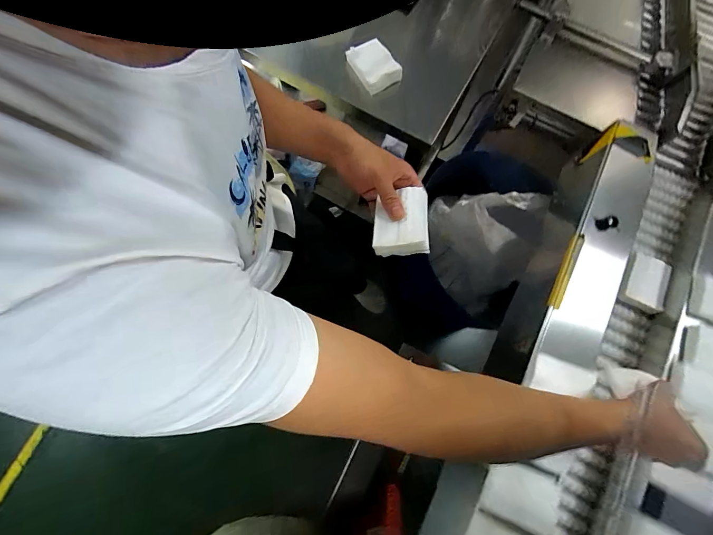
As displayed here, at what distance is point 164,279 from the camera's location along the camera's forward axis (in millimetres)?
158

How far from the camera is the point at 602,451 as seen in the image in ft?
1.797

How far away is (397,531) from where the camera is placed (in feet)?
3.515

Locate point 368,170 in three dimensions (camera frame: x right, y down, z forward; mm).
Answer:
(17, -134, 441)

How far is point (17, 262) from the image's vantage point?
0.120 m

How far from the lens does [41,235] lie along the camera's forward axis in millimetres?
126

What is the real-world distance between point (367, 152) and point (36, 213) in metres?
0.367

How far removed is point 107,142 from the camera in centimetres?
15.6

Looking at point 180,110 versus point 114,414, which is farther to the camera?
point 180,110

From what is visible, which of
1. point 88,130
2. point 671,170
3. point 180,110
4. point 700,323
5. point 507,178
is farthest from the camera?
point 507,178

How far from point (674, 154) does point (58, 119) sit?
0.999 metres

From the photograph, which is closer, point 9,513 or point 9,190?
point 9,190

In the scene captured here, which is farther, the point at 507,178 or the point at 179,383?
the point at 507,178

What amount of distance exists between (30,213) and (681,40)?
1111mm

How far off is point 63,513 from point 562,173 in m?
2.291

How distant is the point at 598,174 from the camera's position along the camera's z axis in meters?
0.592

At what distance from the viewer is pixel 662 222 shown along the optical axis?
645 mm

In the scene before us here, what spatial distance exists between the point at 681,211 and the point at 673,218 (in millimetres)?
18

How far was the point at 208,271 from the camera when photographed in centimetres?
17.7

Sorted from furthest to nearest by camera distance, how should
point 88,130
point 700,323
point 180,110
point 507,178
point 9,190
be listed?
point 507,178
point 700,323
point 180,110
point 88,130
point 9,190

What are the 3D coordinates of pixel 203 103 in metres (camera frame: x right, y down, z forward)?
(-0.104, -0.112, 0.216)

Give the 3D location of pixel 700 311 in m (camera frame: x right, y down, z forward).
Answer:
(0.576, 0.074, 0.533)

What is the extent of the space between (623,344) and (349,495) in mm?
1040
